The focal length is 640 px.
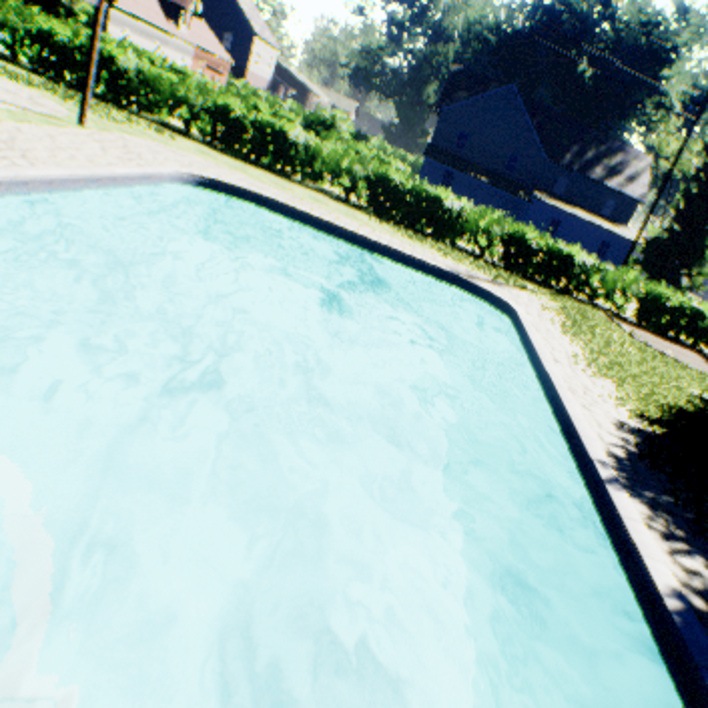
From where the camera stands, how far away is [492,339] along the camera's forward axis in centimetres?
1942

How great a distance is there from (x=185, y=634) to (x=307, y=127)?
41.1 metres

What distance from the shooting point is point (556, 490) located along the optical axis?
9609 mm

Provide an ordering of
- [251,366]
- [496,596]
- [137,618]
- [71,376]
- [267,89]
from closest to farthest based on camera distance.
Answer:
[137,618], [496,596], [71,376], [251,366], [267,89]

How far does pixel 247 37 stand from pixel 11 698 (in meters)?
79.4

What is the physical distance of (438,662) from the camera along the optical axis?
7000 mm

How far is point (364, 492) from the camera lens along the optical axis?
10.7 m

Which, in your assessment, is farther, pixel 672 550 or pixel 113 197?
pixel 113 197

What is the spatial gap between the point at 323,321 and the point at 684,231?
131ft

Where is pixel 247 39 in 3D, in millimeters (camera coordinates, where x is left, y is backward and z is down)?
(10156, -75898, -32216)

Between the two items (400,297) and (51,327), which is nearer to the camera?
(51,327)

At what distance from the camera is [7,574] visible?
19.9 feet

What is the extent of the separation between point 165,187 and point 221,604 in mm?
13704

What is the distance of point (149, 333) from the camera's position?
48.7ft

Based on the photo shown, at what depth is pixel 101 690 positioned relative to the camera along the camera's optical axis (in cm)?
551

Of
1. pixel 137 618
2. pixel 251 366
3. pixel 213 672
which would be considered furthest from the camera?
pixel 251 366

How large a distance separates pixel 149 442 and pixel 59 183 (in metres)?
5.96

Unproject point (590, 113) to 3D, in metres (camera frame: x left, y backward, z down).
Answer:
(-25.45, -69.35, -25.25)

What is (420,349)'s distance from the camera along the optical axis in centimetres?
2128

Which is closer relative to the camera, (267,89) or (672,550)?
(672,550)

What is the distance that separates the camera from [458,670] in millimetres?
6957

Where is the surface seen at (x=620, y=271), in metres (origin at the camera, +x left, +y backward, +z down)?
(-11.51, -26.89, -3.53)

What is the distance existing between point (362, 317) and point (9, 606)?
1623 centimetres
